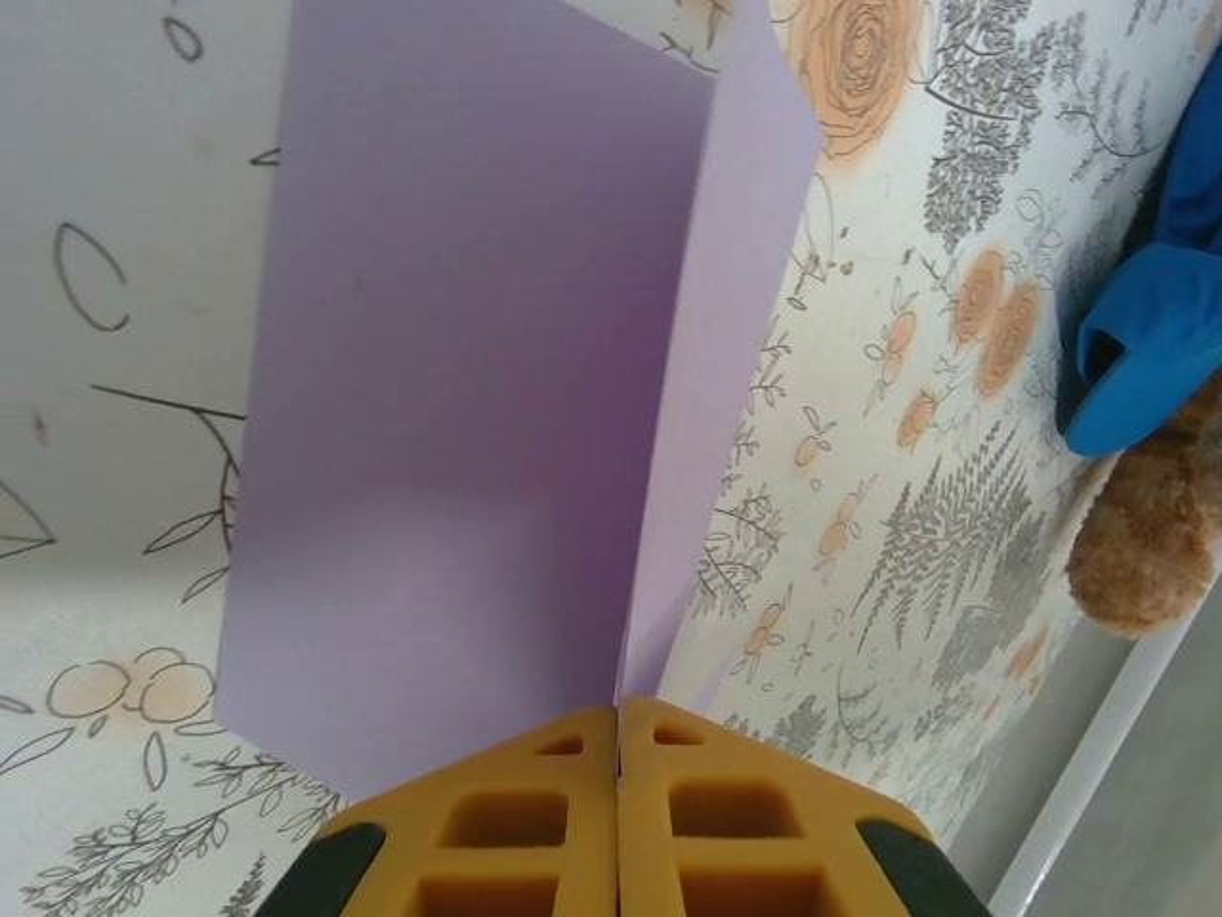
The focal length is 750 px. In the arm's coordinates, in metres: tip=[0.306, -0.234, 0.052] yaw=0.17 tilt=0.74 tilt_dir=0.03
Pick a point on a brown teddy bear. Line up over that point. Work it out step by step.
Brown teddy bear: pixel (1138, 572)
Going straight down, the gripper lands at: (458, 597)
Gap right in the picture ~ 0.342 m
Gap up in the picture ~ -0.165 m (measured in the arm's xy plane; from this camera angle, the point appears above the landing spot)
Picture right, in the arm's axes = (cos(yaw), sin(yaw)) = (cos(0.17), sin(0.17)) = (0.986, 0.169)
Picture up, in the arm's axes = (-sin(yaw), cos(yaw)) = (-0.169, 0.986)
Move = gap right * picture right + gap up * picture up = 0.342 * (0.986, 0.169) + (-0.165) * (-0.169, 0.986) = (0.365, -0.105) m
Goal = tip + move = (0.306, -0.234) + (0.365, -0.105) = (0.671, -0.339) m
Distance to move = sqrt(0.365**2 + (-0.105)**2) = 0.380 m
Already lined up (within 0.02 m)? 0.380 >= 0.02, so no
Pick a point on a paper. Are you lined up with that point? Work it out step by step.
Paper: pixel (482, 243)
Going straight down, the gripper lands at: (458, 597)
Gap right in the picture ~ 0.012 m
Gap up in the picture ~ 0.052 m
Picture right, in the arm's axes = (cos(yaw), sin(yaw)) = (cos(0.17), sin(0.17)) = (0.986, 0.169)
Picture up, in the arm's axes = (-sin(yaw), cos(yaw)) = (-0.169, 0.986)
Move = gap right * picture right + gap up * picture up = 0.012 * (0.986, 0.169) + 0.052 * (-0.169, 0.986) = (0.003, 0.053) m
Goal = tip + move = (0.306, -0.234) + (0.003, 0.053) = (0.309, -0.181) m
Distance to move = sqrt(0.003**2 + 0.053**2) = 0.053 m
Lined up (within 0.02 m)? 0.053 >= 0.02, so no
